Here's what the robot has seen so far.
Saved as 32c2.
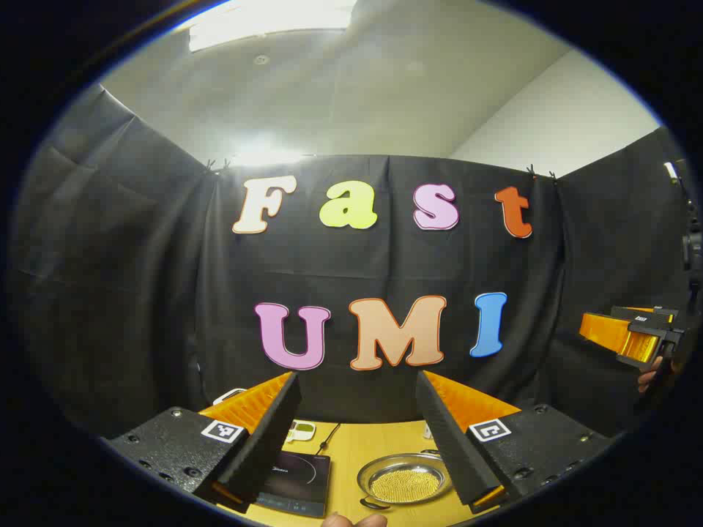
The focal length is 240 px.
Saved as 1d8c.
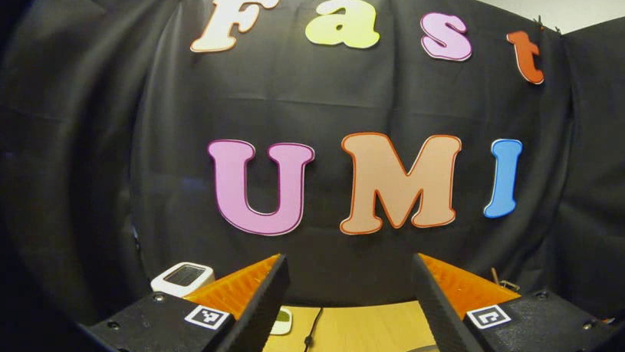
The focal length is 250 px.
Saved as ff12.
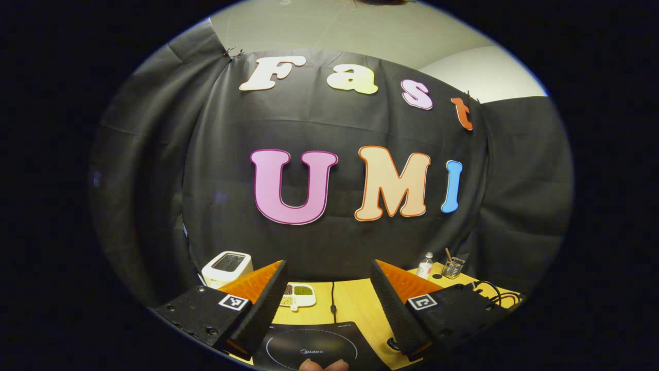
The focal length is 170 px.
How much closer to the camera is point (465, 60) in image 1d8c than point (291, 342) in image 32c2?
242 millimetres
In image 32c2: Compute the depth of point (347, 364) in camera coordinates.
790 millimetres
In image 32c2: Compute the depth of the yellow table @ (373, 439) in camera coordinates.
630 millimetres
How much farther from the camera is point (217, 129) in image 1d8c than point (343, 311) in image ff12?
261 millimetres
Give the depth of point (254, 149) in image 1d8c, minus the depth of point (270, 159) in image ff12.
103 millimetres
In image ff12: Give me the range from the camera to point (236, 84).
524 millimetres
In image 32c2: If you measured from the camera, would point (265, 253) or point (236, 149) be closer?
point (265, 253)
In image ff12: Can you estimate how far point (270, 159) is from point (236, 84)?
490 millimetres
